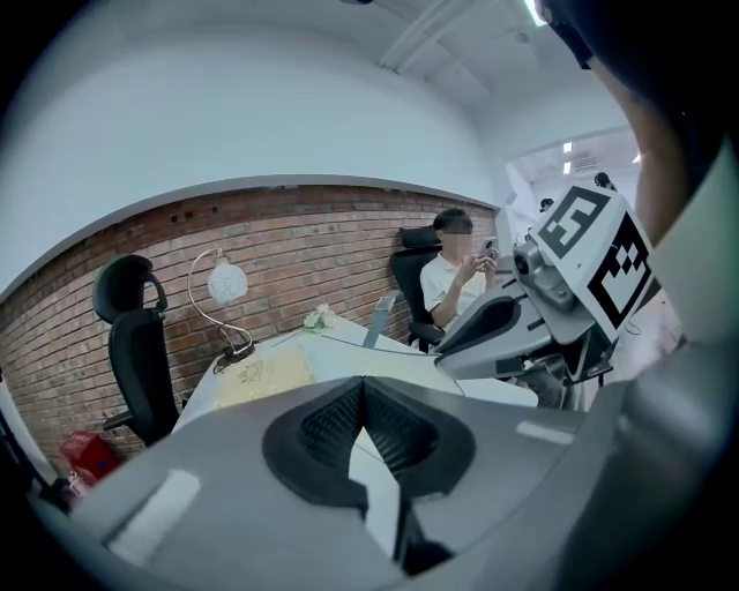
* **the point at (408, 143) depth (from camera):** 39 in.
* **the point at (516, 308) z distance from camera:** 5 in.
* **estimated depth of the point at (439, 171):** 47 in.
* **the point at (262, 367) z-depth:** 14 in.
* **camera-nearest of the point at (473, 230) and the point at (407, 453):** The point at (407, 453).
